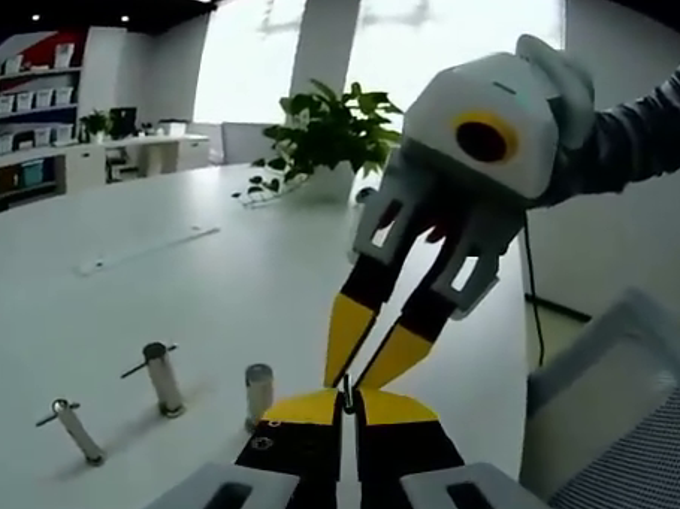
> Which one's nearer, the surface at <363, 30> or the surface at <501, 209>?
surface at <501, 209>
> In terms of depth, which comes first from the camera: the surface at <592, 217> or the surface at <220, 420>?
surface at <220, 420>
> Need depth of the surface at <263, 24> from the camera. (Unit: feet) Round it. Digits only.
10
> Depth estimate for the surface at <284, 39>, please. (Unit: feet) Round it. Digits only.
10
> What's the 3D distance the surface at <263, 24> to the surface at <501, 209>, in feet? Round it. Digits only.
13
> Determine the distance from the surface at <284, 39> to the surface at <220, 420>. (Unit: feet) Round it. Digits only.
12
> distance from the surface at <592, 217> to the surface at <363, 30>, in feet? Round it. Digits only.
8
